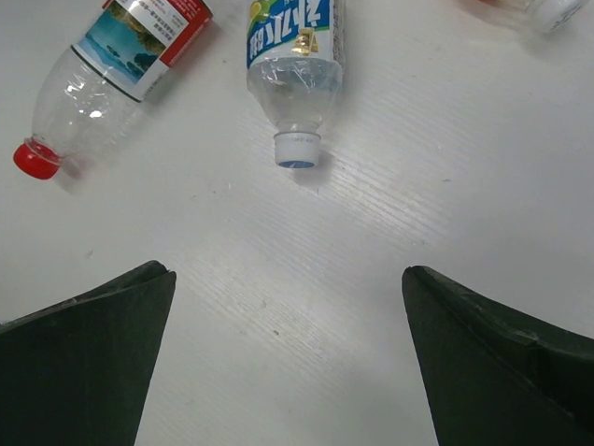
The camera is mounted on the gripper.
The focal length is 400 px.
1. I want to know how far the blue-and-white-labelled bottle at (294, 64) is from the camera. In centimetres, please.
24.9 cm
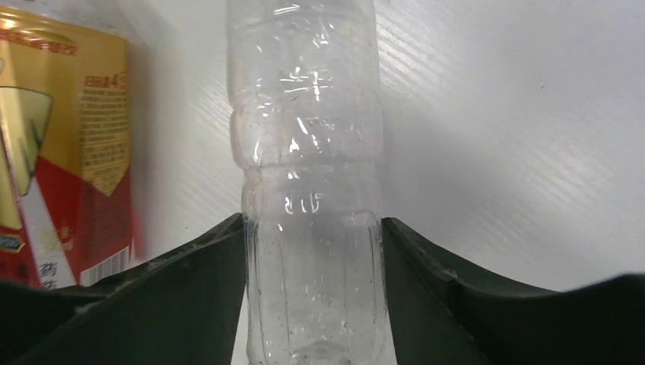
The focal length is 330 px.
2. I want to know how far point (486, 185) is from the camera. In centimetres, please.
17.0 cm
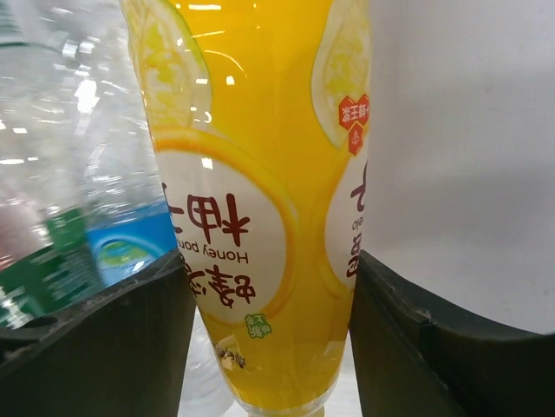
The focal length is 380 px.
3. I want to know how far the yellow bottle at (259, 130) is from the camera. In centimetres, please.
8.3 cm
